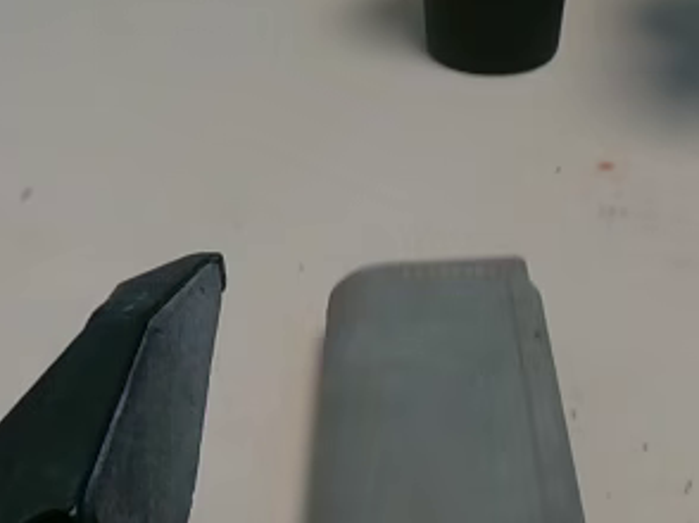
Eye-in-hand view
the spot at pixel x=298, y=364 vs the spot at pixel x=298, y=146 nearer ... The spot at pixel x=298, y=364
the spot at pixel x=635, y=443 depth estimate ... 0.233 m
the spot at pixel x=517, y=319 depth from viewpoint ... 0.231 m
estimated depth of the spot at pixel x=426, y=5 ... 0.397 m
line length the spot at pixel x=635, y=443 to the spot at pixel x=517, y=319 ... 0.043 m
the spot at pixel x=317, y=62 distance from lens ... 0.413 m
